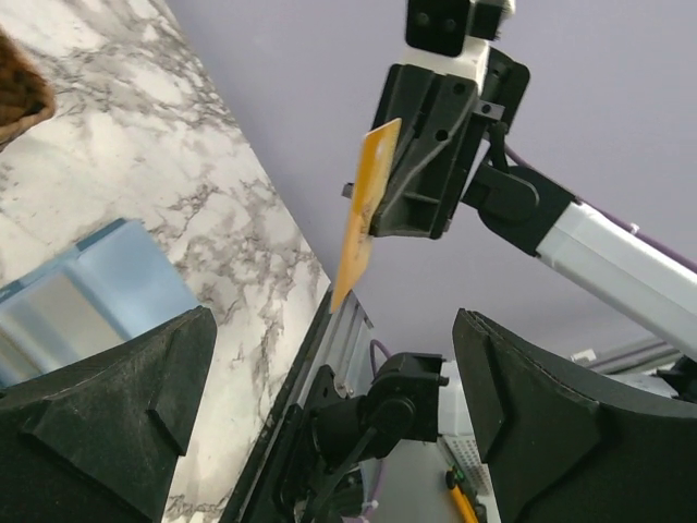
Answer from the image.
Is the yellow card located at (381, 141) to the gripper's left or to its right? right
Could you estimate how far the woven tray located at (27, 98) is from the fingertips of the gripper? about 0.204 metres
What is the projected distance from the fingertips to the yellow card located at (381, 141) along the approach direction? about 0.079 metres
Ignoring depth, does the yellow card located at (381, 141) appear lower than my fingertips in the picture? no
